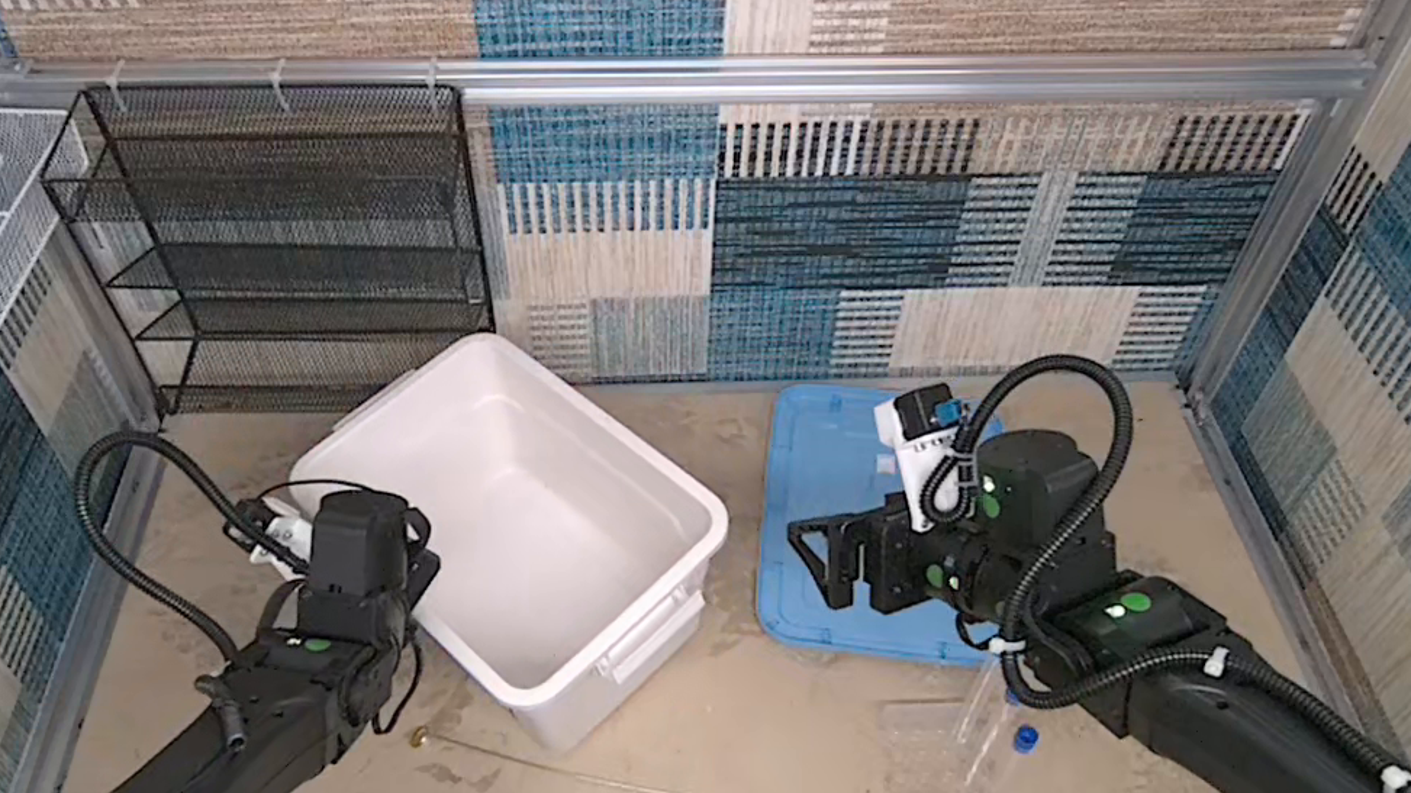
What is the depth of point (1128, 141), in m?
1.065
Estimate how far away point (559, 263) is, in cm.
116.0
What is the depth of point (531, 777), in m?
0.940
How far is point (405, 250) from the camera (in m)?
1.138
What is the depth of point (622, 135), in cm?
104.4
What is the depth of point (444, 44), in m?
0.963
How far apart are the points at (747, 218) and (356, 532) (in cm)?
61.1
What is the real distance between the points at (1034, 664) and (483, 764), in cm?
50.3
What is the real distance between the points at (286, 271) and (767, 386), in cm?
54.4
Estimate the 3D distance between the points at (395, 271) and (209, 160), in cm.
20.5
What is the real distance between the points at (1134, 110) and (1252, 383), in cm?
35.1
